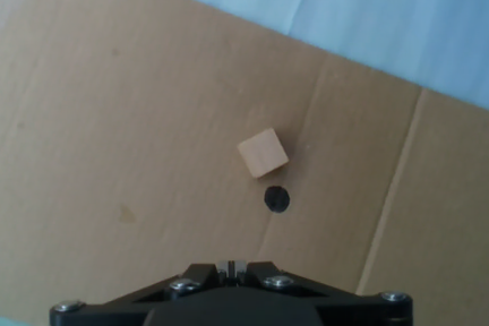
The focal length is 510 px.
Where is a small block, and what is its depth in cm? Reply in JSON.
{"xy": [262, 151], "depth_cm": 38.9}
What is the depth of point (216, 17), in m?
0.419
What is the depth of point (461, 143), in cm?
42.9
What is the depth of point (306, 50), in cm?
42.4
